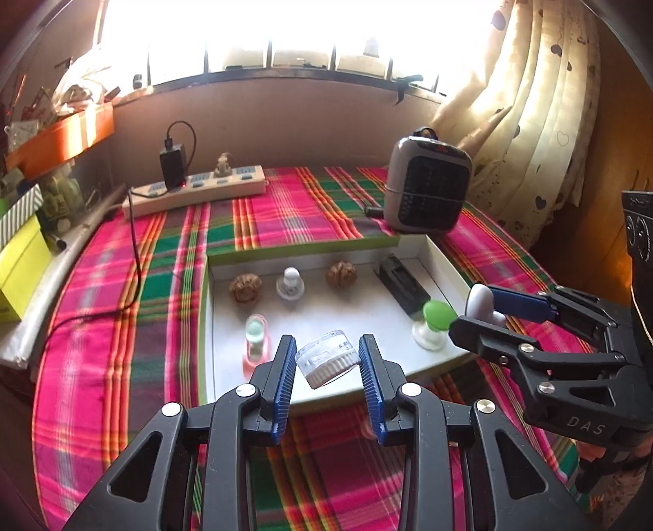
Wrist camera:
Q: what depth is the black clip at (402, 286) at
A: around 234mm
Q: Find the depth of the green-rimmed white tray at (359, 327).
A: around 217mm
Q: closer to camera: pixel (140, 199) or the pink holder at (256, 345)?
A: the pink holder at (256, 345)
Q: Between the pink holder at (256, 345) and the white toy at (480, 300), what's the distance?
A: around 150mm
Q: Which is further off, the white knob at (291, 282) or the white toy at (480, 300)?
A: the white knob
